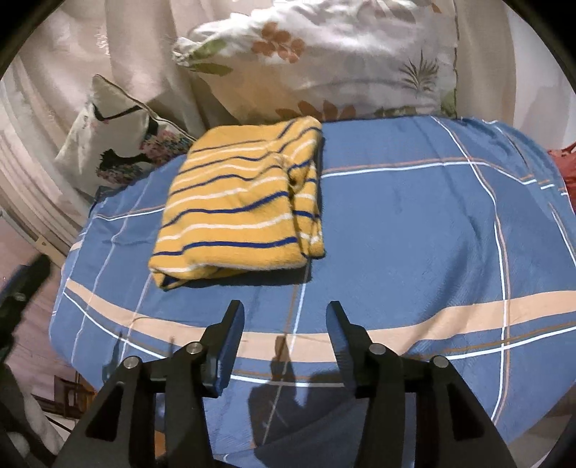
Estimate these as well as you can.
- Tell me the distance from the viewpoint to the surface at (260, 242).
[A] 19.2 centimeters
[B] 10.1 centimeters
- [A] 19.2 centimeters
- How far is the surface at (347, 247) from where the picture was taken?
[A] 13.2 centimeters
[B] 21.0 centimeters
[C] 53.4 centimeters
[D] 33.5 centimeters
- [B] 21.0 centimeters
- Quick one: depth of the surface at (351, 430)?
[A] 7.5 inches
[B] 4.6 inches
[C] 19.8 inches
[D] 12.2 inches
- [B] 4.6 inches
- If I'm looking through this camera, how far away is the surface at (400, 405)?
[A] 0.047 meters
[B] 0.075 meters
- [A] 0.047 meters
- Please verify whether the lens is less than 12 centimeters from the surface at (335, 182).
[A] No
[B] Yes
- [A] No
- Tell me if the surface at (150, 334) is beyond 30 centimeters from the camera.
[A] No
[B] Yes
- [A] No
